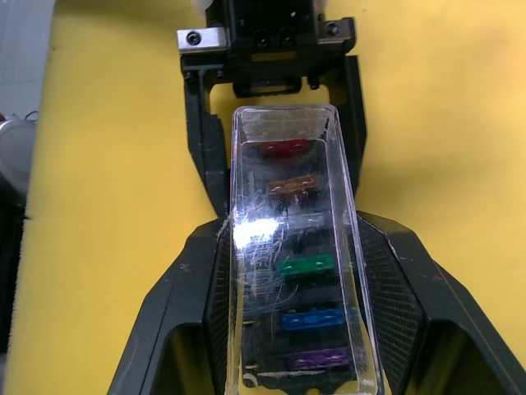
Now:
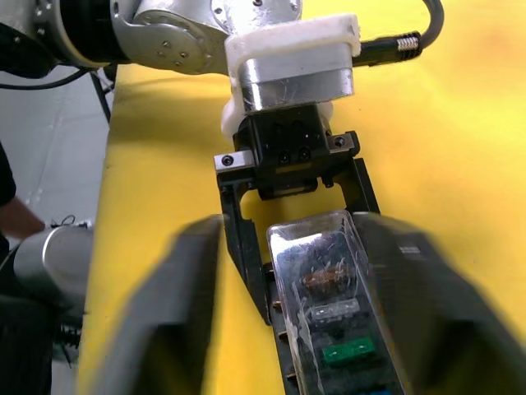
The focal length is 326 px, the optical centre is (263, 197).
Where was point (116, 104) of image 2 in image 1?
out of view
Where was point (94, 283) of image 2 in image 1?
[36, 184]
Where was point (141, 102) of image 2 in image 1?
out of view
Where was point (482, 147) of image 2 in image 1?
[494, 70]
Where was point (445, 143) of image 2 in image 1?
[454, 61]
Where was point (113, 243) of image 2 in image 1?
[60, 141]
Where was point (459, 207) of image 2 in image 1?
[456, 136]
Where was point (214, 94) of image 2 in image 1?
out of view
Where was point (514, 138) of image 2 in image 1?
out of view
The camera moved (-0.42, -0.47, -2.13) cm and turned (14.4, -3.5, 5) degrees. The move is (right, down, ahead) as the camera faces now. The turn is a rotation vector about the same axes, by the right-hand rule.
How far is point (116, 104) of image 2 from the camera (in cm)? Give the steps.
In image 1: out of view, so can't triangulate
Depth ≈ 26.8 cm
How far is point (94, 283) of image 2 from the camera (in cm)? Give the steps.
In image 1: (36, 184)
Lens distortion: small
Corrected for the turn = (36, 184) rotated by (-14.4, 3.5, -5) degrees = (62, 285)
Shift in x = 62 − 94 = -32 px
Pixels from centre = 62 − 263 = -201 px
Depth = (focal length × move right − pixels from centre × move ahead) ÷ shift = (326 × (-0.42) − (-201) × (-2.13)) ÷ (-32) = (-136.92 − 428.13) ÷ (-32) = -565.05 ÷ (-32) = 17.7 cm
